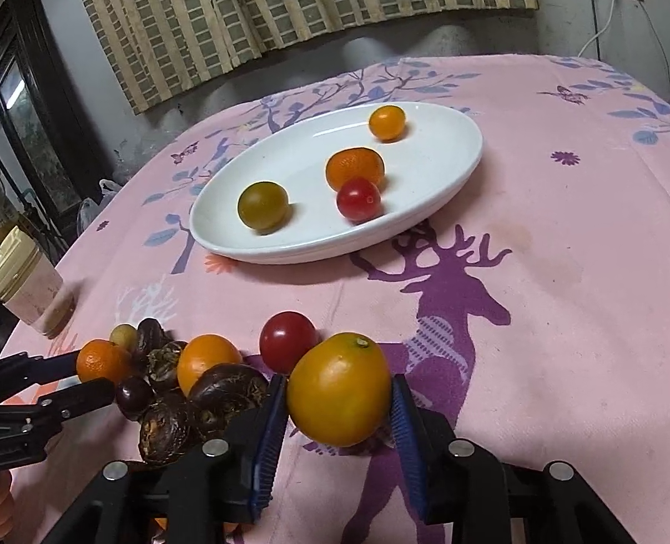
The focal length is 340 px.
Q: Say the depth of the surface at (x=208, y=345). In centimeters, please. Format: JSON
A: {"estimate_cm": 16.3}
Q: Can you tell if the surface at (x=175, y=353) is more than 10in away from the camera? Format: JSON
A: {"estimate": false}
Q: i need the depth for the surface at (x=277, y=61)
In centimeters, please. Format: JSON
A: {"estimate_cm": 95.7}
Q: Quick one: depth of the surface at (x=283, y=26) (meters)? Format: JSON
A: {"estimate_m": 0.742}
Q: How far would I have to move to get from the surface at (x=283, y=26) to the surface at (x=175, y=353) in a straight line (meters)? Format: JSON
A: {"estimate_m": 0.906}
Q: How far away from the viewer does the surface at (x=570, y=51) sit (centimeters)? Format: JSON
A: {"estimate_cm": 68.5}
